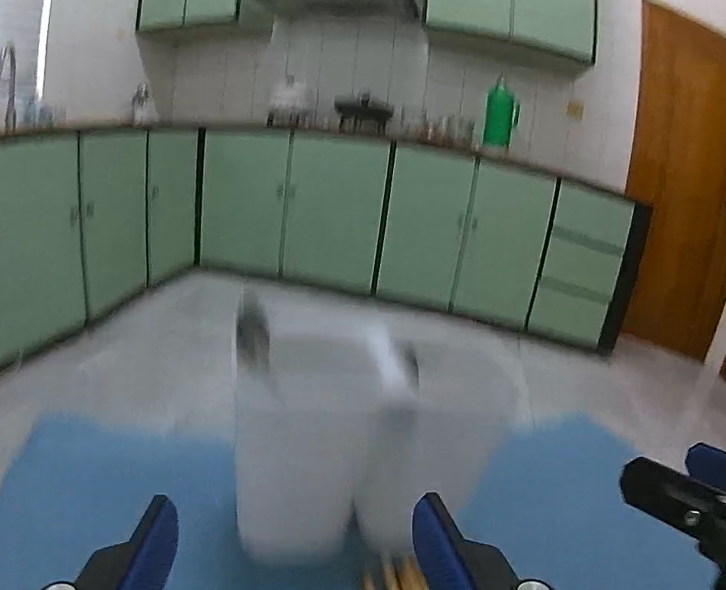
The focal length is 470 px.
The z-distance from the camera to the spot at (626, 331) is 8 feet.
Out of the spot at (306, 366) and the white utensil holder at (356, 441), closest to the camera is the white utensil holder at (356, 441).
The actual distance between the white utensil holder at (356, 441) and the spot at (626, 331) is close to 9 feet.
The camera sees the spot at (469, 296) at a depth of 7 feet.
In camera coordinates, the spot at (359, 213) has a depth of 7 feet.
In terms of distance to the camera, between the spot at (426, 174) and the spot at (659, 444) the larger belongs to the spot at (426, 174).
